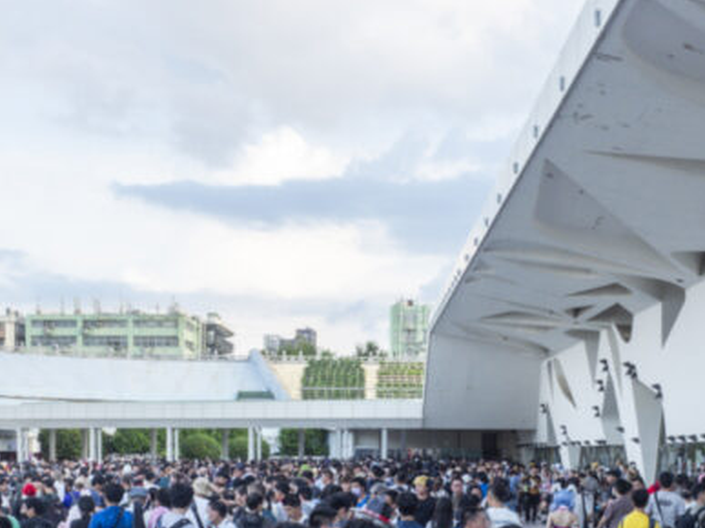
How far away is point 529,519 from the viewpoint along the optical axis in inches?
1160

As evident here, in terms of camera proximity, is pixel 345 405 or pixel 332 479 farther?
pixel 345 405

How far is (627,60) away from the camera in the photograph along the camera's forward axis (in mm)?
13676

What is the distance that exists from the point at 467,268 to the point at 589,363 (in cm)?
1106

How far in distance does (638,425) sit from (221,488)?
19.5 m

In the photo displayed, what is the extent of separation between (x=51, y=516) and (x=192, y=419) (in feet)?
150

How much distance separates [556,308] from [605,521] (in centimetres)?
2216

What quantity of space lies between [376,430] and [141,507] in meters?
57.1

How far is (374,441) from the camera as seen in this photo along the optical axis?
2654 inches

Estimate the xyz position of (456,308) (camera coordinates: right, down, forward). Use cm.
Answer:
(337, 145, 4022)

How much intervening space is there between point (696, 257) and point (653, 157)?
23.6ft

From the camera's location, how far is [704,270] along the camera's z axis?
24.7m

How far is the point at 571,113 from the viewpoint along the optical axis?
1598 cm

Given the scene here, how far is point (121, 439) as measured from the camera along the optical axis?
7619 centimetres

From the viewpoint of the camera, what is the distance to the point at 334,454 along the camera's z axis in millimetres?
71786

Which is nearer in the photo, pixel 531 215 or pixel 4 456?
pixel 531 215

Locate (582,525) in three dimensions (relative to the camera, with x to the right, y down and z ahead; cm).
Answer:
(280, 319, 1513)

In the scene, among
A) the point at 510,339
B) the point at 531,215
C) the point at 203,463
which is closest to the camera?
the point at 531,215

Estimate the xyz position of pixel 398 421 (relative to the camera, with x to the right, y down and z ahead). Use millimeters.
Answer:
(2079, 7198, 56582)

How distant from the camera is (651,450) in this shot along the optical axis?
33.2 m

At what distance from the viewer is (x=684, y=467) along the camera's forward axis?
30460 millimetres

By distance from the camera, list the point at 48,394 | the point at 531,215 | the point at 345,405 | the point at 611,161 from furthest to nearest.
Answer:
the point at 48,394 > the point at 345,405 > the point at 531,215 > the point at 611,161

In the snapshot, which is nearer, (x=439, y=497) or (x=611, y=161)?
(x=439, y=497)
